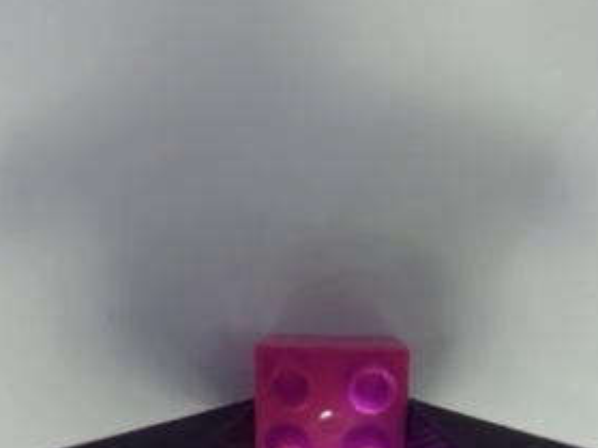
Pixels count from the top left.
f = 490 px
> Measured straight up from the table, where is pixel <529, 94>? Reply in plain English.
It's 0.000 m up.
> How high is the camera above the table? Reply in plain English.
It's 0.115 m up.
